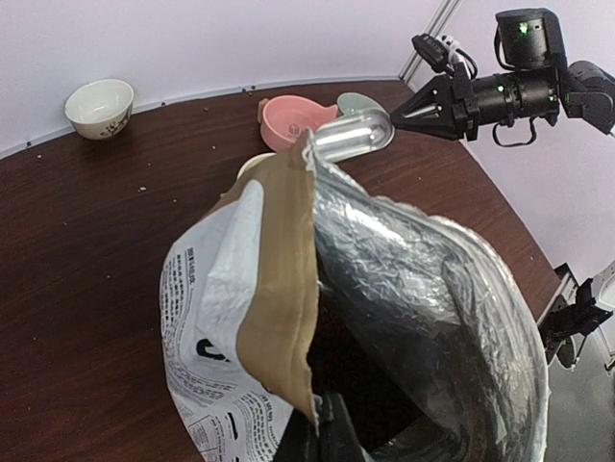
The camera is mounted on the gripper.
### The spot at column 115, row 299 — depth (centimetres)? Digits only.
34.0

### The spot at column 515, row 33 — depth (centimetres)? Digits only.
24.1

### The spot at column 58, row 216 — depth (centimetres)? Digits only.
35.9

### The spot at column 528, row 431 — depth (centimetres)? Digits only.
10.1

